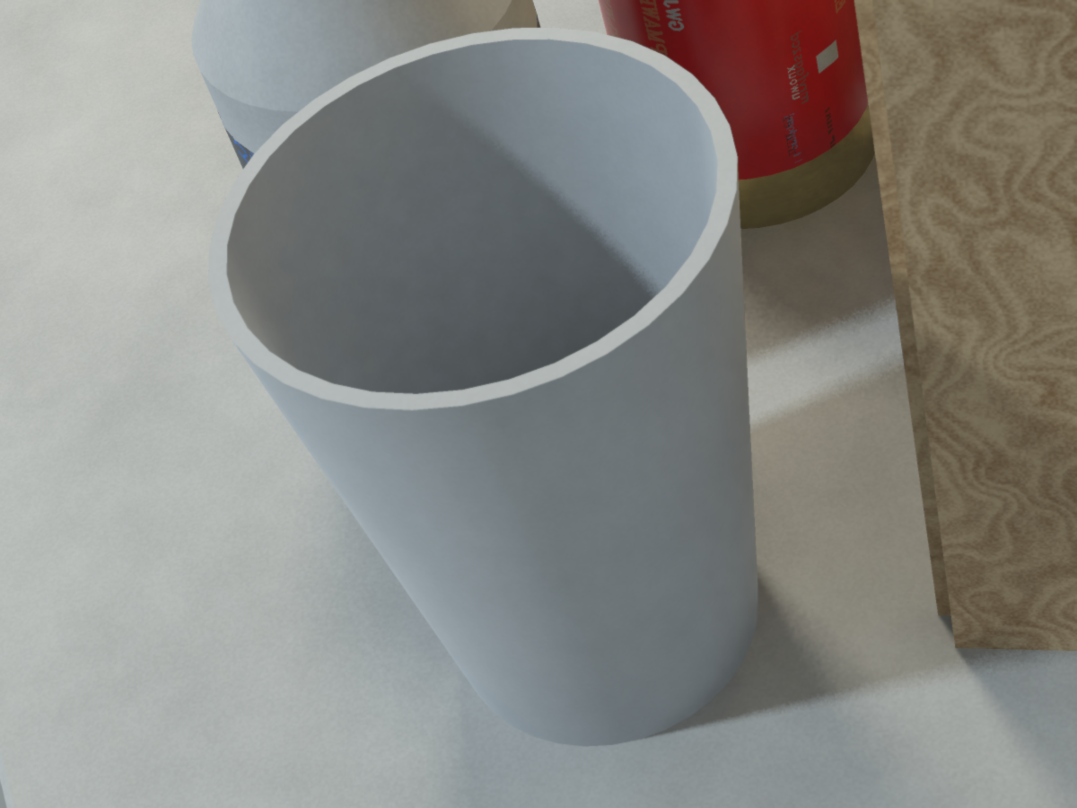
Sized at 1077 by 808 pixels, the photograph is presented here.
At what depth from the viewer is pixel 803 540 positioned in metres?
0.397

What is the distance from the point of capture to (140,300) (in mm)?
487

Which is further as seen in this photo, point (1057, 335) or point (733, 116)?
point (733, 116)

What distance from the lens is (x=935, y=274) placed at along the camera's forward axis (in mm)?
301

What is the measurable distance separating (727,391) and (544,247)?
0.197ft

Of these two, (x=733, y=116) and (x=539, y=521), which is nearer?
(x=539, y=521)

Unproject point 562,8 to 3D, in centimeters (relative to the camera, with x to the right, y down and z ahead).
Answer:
(0.6, -10.2, 52.6)

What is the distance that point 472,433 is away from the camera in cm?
29.3

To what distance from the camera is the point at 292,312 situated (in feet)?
1.119

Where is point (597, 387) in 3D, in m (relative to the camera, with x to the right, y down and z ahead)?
(0.008, -0.002, 0.292)

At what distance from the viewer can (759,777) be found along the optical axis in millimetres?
365

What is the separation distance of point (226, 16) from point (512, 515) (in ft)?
0.380

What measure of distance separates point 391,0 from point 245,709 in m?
0.141

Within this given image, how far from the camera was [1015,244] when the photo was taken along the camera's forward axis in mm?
294

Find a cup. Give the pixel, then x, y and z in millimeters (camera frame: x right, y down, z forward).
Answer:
(503,273), at (-6, -24, 373)

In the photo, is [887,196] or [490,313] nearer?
[887,196]

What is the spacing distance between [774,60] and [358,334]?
4.64 inches

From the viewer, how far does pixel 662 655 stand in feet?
1.167
